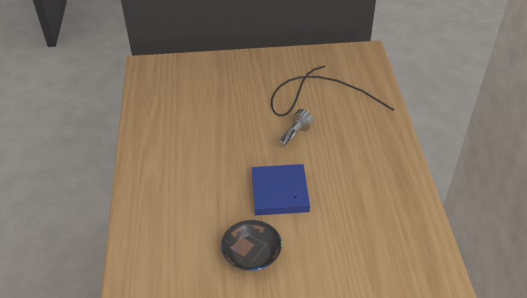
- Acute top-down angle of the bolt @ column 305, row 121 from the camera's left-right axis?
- Roughly 55 deg.
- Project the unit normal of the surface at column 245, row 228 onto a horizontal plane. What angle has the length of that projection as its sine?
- Roughly 48 deg.
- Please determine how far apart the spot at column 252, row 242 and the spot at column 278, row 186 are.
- Roughly 11 cm.
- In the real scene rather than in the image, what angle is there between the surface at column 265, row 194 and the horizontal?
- Roughly 0 deg.
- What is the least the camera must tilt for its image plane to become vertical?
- Roughly 46 deg.
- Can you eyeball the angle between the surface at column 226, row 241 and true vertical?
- Roughly 37 deg.
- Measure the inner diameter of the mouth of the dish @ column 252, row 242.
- Roughly 9 cm.
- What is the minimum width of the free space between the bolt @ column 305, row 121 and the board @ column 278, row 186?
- Roughly 4 cm.
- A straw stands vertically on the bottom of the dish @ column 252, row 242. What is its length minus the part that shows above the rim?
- Roughly 2 cm.
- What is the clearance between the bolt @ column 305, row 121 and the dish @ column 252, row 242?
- Roughly 17 cm.
